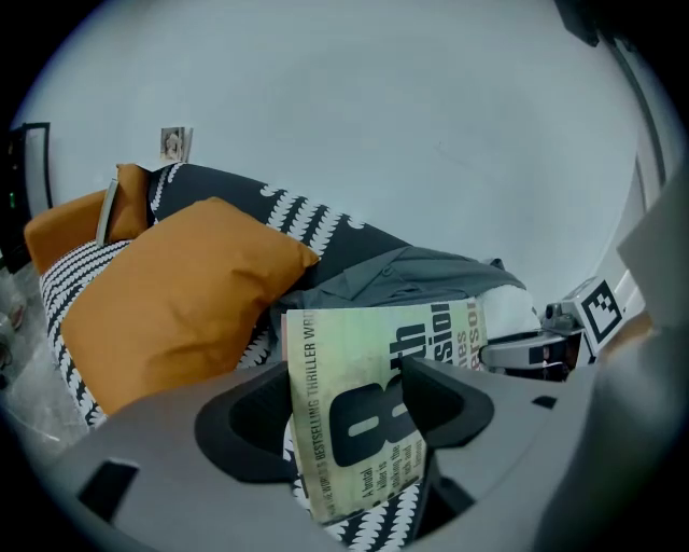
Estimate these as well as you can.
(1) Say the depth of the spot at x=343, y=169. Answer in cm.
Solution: It's roughly 40.1 cm from the lens.
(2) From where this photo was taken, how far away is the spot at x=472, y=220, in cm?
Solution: Approximately 40.9 cm.
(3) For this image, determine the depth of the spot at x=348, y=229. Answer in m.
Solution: Roughly 0.421 m.
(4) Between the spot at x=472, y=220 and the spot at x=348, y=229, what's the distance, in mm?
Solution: Looks like 382 mm.
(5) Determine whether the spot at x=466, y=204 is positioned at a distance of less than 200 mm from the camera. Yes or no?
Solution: No.
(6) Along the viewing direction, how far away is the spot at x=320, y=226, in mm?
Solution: Estimated at 411 mm.
